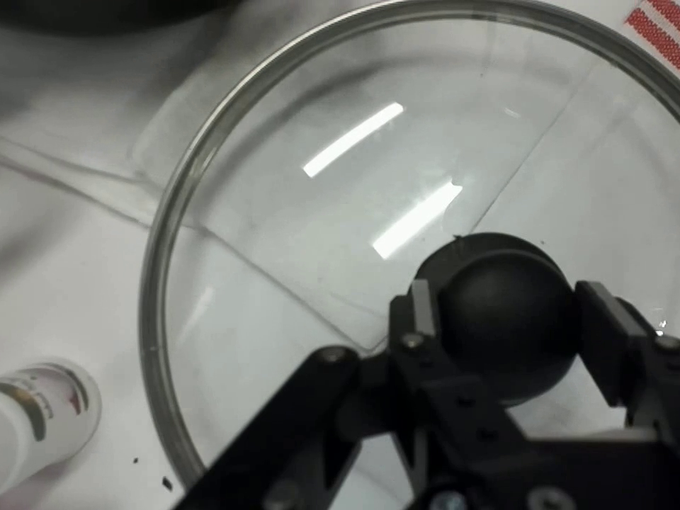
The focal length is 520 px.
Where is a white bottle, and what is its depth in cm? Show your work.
Location: (32, 418)
Opposite edges: (0, 376), (35, 473)
Size in pixels = √((35 − 0)² + (473 − 376)²) = 103 px
Actual size ≈ 4.0 cm
Depth = focal length × actual size / size in pixels = 520 × 4.0 / 103 = 20.2 cm
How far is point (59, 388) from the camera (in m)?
0.214
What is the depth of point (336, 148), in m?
0.247
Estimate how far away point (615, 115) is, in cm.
26.1
